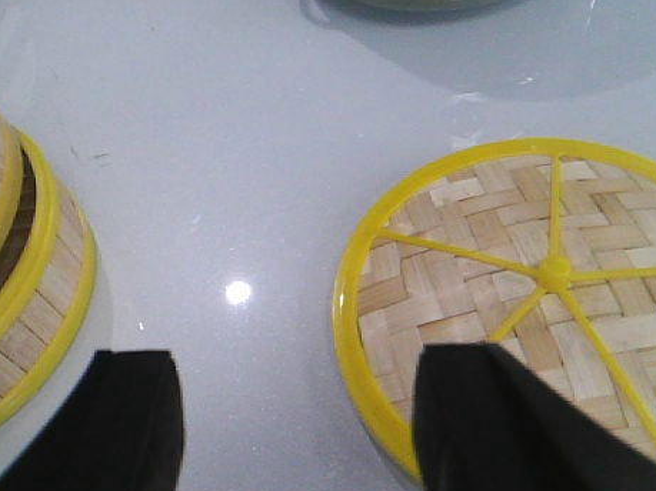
dist the spot at pixel <259, 17> to the spot at pixel <502, 358> (centimeters) = 50
farthest of the spot at pixel <620, 273> and the spot at pixel <502, 358> = spot at pixel <620, 273>
nearest to cam (the spot at pixel <45, 271>|the spot at pixel <189, 191>) = spot at pixel <45, 271>
the spot at pixel <259, 17> distance to camera (centimeters) = 55
farther from lens, the spot at pixel <515, 348> or the spot at pixel <468, 133> = spot at pixel <468, 133>
estimated 3D distance, the spot at pixel <189, 191> to the spot at pixel <515, 348> (centimeters) = 23
